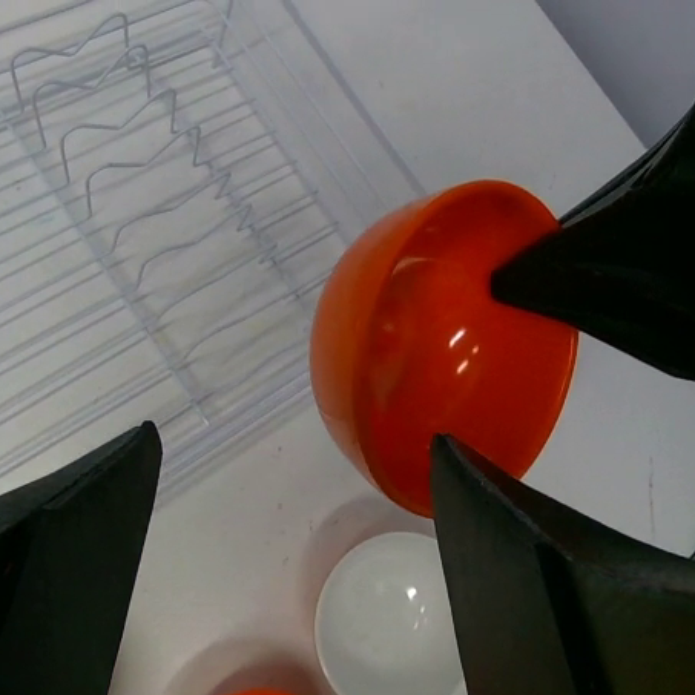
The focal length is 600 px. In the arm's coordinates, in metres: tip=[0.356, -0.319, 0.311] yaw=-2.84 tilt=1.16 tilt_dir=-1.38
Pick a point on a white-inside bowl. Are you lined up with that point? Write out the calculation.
White-inside bowl: at (385, 637)
Where the gripper would land, going straight down: (207, 500)
Gap right in the image ≈ 0.135 m
Gap up in the image ≈ -0.093 m
Image right, in the arm's axes = (cos(yaw), sin(yaw)) = (cos(-2.84), sin(-2.84)) = (-0.955, -0.297)
Image up, in the arm's axes = (-sin(yaw), cos(yaw)) = (0.297, -0.955)
Move = gap right · image right + gap up · image up = 0.135 · (-0.955, -0.297) + (-0.093) · (0.297, -0.955) = (-0.157, 0.049) m
Goal = tip + move = (0.356, -0.319) + (-0.157, 0.049) = (0.199, -0.270) m
Length of the move = √((-0.157)² + 0.049²) = 0.164 m
Lined up (within 0.02 m)? 0.164 ≥ 0.02, so no
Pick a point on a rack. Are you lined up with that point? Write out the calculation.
Rack: at (89, 230)
Where the gripper would land, going straight down: (207, 500)
Gap right in the image ≈ -0.099 m
Gap up in the image ≈ 0.193 m
Image right, in the arm's axes = (cos(yaw), sin(yaw)) = (cos(-2.84), sin(-2.84)) = (-0.955, -0.297)
Image up, in the arm's axes = (-sin(yaw), cos(yaw)) = (0.297, -0.955)
Move = gap right · image right + gap up · image up = -0.099 · (-0.955, -0.297) + 0.193 · (0.297, -0.955) = (0.152, -0.155) m
Goal = tip + move = (0.356, -0.319) + (0.152, -0.155) = (0.508, -0.474) m
Length of the move = √(0.152² + (-0.155)²) = 0.217 m
Lined up (within 0.02 m)? 0.217 ≥ 0.02, so no
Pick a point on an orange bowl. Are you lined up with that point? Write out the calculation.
Orange bowl: at (419, 356)
Where the gripper would land, going straight down: (207, 500)
Gap right in the image ≈ 0.065 m
Gap up in the image ≈ 0.049 m
Image right, in the arm's axes = (cos(yaw), sin(yaw)) = (cos(-2.84), sin(-2.84)) = (-0.955, -0.297)
Image up, in the arm's axes = (-sin(yaw), cos(yaw)) = (0.297, -0.955)
Move = gap right · image right + gap up · image up = 0.065 · (-0.955, -0.297) + 0.049 · (0.297, -0.955) = (-0.048, -0.066) m
Goal = tip + move = (0.356, -0.319) + (-0.048, -0.066) = (0.308, -0.385) m
Length of the move = √((-0.048)² + (-0.066)²) = 0.082 m
Lined up (within 0.02 m)? 0.082 ≥ 0.02, so no
